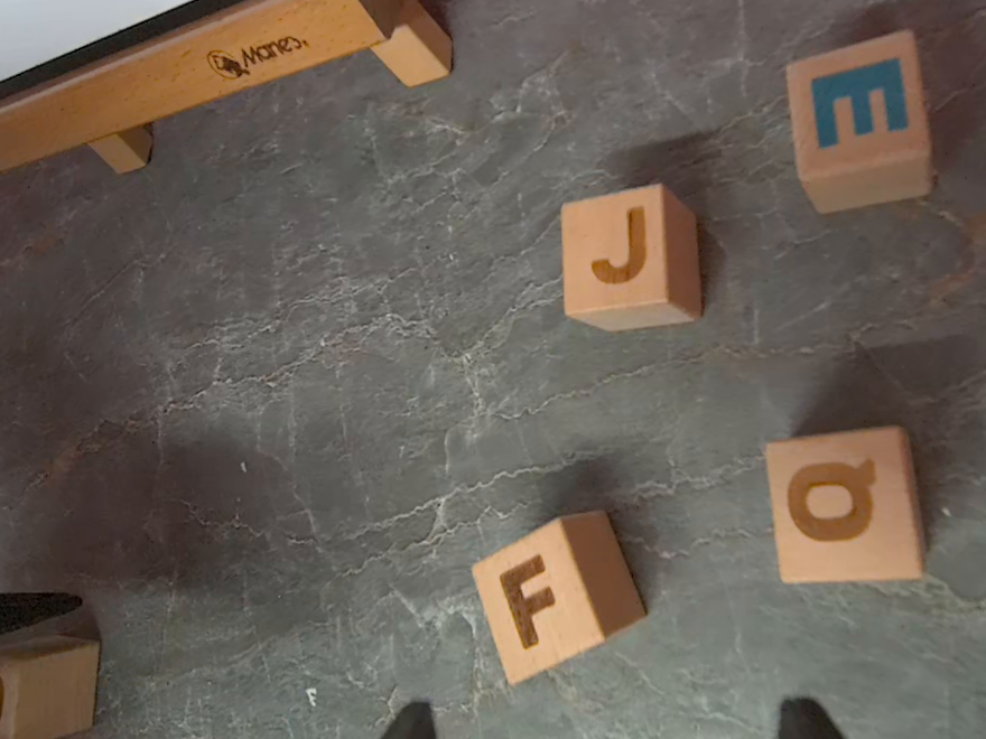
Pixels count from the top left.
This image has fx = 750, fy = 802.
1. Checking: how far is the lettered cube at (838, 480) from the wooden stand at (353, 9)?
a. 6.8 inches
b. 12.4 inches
a.
